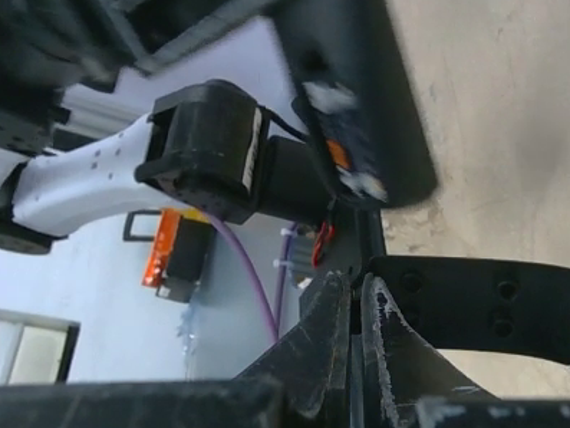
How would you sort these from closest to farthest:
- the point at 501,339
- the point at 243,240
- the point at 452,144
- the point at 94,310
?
the point at 501,339
the point at 452,144
the point at 243,240
the point at 94,310

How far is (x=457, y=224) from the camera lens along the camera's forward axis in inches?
11.82

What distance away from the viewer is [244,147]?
394 millimetres

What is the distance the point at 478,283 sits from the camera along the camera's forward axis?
0.137m

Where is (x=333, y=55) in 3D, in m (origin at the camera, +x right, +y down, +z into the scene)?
(0.016, -0.051, 0.183)

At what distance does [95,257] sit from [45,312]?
320 millimetres

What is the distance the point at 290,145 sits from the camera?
42.5 cm

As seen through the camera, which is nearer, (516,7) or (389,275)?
(389,275)

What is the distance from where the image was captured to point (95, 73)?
0.707 feet

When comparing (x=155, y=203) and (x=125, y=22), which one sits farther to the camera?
(x=155, y=203)

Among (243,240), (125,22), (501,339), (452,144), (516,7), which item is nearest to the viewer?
(501,339)

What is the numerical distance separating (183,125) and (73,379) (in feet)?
7.135

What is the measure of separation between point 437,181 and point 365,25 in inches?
2.55

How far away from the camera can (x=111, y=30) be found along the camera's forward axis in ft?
0.709

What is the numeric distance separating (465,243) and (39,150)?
0.256 m

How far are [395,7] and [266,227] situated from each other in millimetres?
283

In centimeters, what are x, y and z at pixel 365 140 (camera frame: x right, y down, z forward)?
(2.8, -2.6, 19.4)

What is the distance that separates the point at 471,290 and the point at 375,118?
0.073 meters

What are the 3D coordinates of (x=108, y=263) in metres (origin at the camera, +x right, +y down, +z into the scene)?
(-0.771, 0.220, 2.619)

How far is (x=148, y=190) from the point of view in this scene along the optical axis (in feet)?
1.367

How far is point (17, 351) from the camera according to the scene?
7.665 ft

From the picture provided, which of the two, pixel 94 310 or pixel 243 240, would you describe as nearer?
pixel 243 240

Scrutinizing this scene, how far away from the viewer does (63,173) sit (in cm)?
47.9
